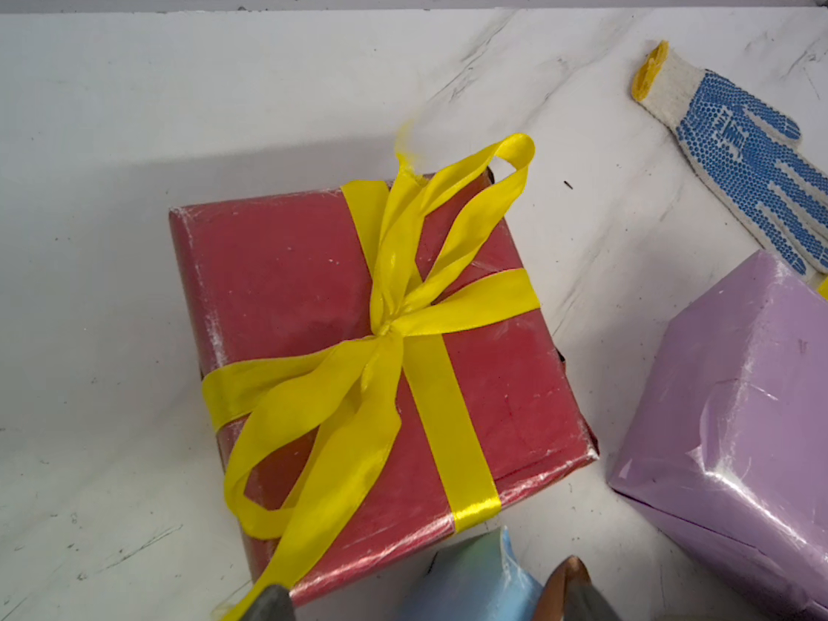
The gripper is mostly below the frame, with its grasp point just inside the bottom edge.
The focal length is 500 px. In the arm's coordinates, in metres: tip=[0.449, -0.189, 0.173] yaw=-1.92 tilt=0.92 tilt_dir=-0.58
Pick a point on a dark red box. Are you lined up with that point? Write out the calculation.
Dark red box: pixel (277, 261)
Spot straight below the gripper: (343, 588)
Error right in the image ≈ -0.041 m
Error up in the image ≈ 0.105 m
Image right, in the arm's axes = (cos(yaw), sin(yaw)) = (cos(-1.92), sin(-1.92)) = (-0.342, -0.940)
Image up, in the arm's axes = (-sin(yaw), cos(yaw)) = (0.940, -0.342)
Move = error right · image right + error up · image up = -0.041 · (-0.342, -0.940) + 0.105 · (0.940, -0.342) = (0.113, 0.003) m
New position = tip + move = (0.449, -0.189) + (0.113, 0.003) = (0.562, -0.186) m
Distance to move = √(0.113² + 0.003²) = 0.113 m
Lined up (within 0.02 m)? 0.113 ≥ 0.02, so no
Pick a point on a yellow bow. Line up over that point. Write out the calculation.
Yellow bow: pixel (392, 338)
Spot straight below the gripper: (343, 588)
Error right in the image ≈ 0.001 m
Error up in the image ≈ 0.078 m
Image right, in the arm's axes = (cos(yaw), sin(yaw)) = (cos(-1.92), sin(-1.92)) = (-0.342, -0.940)
Image up, in the arm's axes = (-sin(yaw), cos(yaw)) = (0.940, -0.342)
Move = error right · image right + error up · image up = 0.001 · (-0.342, -0.940) + 0.078 · (0.940, -0.342) = (0.073, -0.028) m
New position = tip + move = (0.449, -0.189) + (0.073, -0.028) = (0.522, -0.217) m
Distance to move = √(0.073² + (-0.028)²) = 0.078 m
Lined up before the move (within 0.02 m)? 0.078 ≥ 0.02, so no
